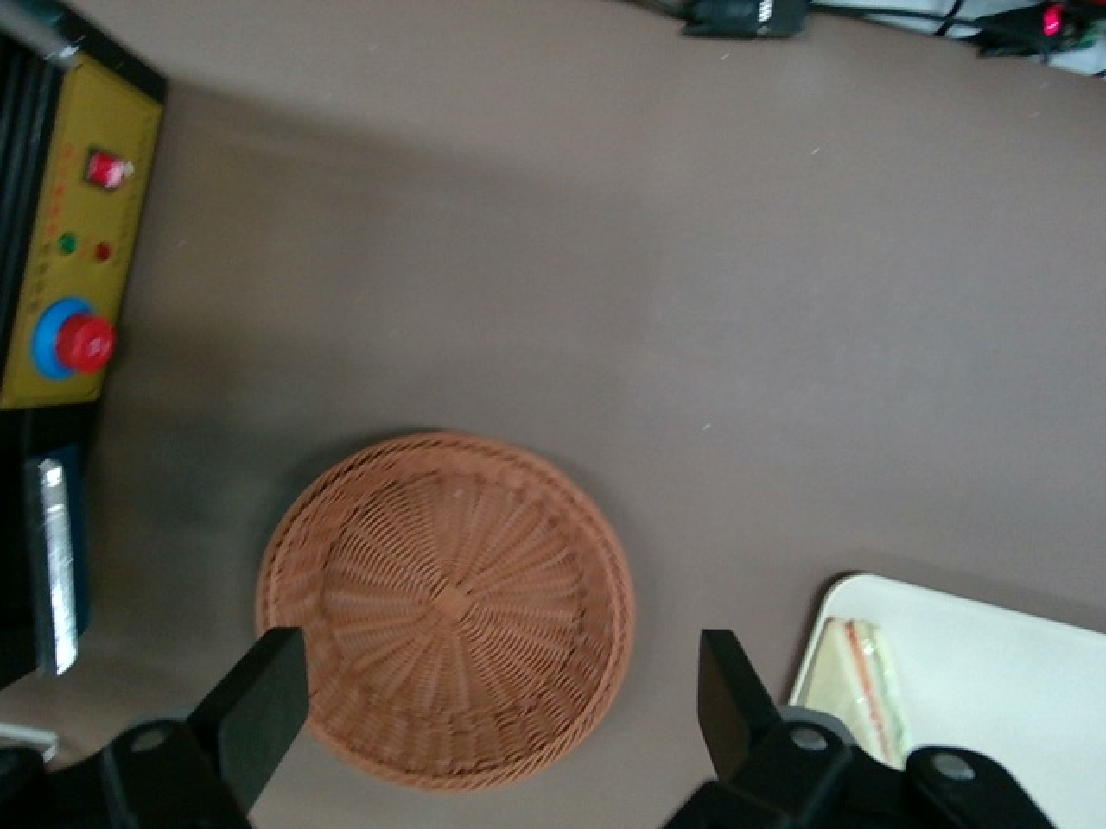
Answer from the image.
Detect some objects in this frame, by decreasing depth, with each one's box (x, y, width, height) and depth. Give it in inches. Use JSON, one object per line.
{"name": "white tray", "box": [791, 575, 315, 254], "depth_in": 23.1}
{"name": "round brown wicker basket", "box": [257, 433, 377, 358], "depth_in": 22.0}
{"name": "yellow black control box", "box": [0, 38, 164, 371], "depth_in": 17.5}

